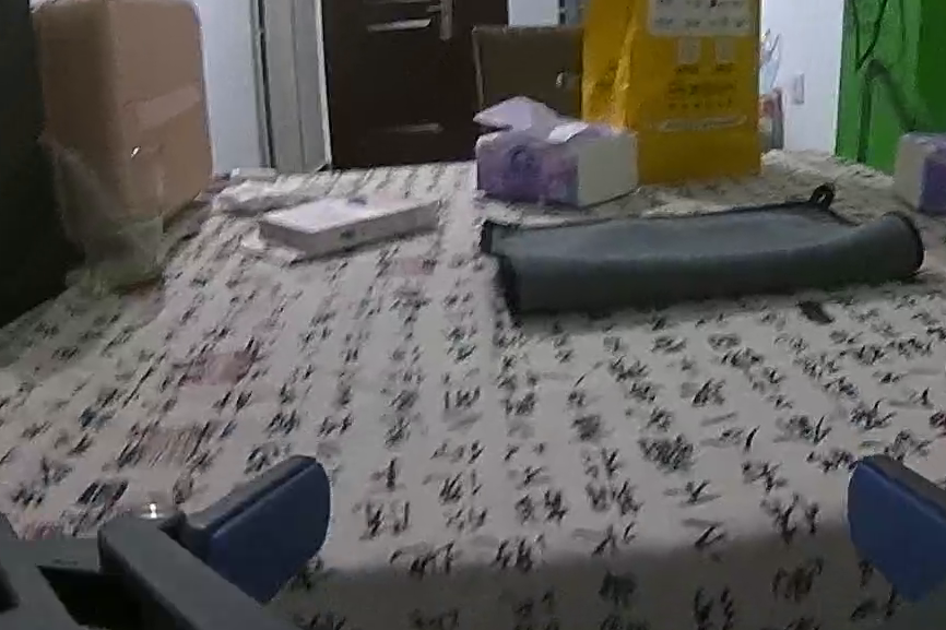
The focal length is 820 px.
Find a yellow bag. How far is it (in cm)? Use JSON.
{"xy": [671, 15], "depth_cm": 79.7}
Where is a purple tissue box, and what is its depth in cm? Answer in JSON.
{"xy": [937, 173], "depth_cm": 69.6}
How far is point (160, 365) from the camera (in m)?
0.421
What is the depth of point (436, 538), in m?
0.277
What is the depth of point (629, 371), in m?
0.413
